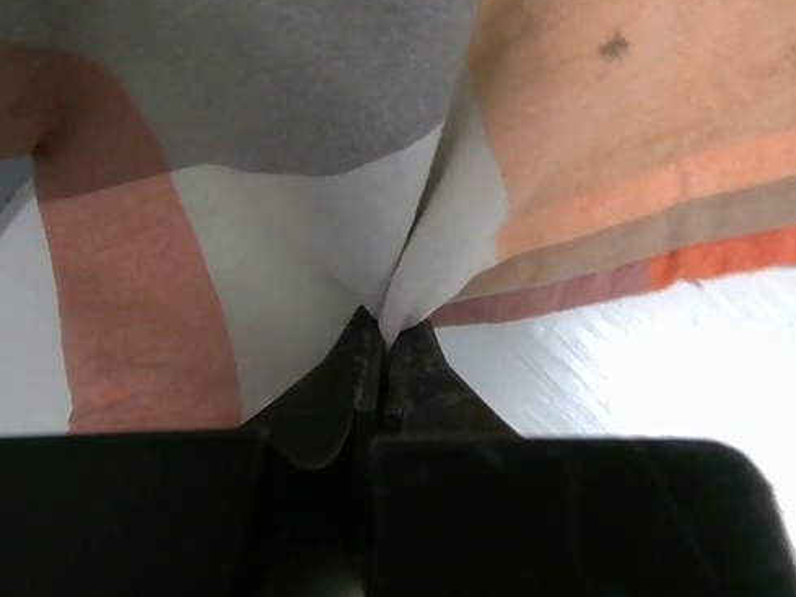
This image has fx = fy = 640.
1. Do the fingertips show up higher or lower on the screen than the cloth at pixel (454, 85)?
lower
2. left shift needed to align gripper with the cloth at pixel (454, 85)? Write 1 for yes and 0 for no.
0
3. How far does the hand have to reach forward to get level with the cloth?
35 millimeters
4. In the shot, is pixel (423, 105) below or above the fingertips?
above
